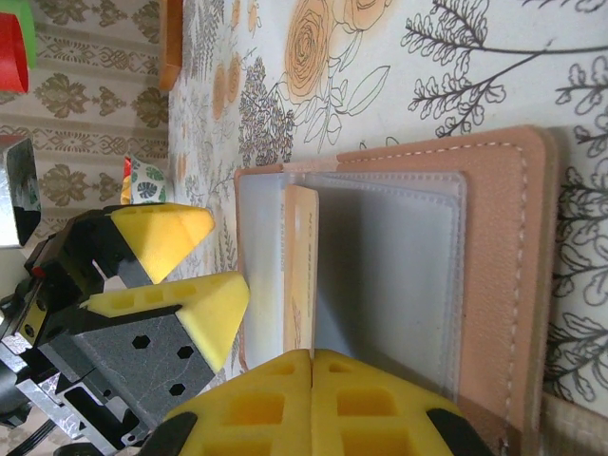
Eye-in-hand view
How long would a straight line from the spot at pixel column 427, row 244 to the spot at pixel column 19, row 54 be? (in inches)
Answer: 20
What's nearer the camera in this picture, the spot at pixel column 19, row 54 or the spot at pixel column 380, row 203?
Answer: spot at pixel column 380, row 203
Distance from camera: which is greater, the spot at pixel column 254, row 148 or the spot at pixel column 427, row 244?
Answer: spot at pixel column 254, row 148
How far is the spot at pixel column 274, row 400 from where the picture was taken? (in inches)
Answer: 3
